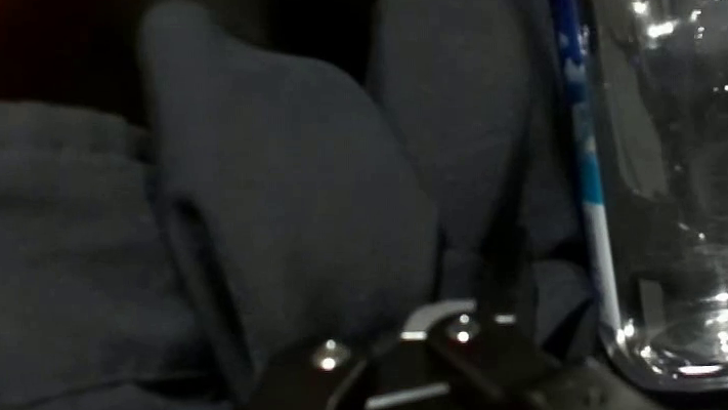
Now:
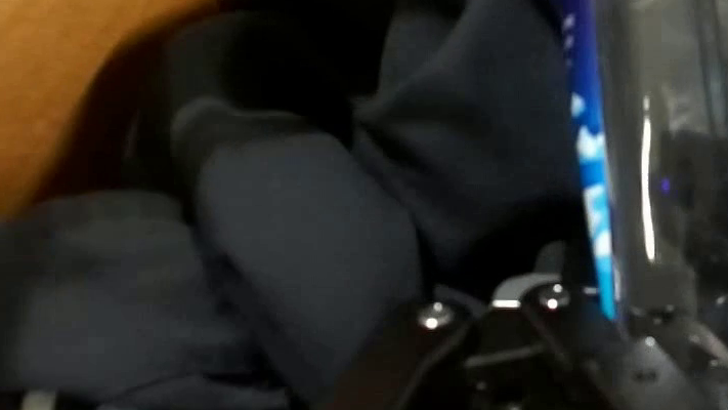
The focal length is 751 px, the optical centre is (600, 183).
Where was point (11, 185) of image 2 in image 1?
out of view
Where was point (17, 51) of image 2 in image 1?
out of view
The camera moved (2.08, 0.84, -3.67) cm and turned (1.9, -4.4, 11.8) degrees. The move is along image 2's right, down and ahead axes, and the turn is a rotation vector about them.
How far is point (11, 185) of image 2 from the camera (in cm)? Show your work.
Match in image 1: out of view, so can't triangulate
Depth: about 19.4 cm
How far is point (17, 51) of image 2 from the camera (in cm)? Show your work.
Match in image 1: out of view, so can't triangulate
Depth: about 17.0 cm
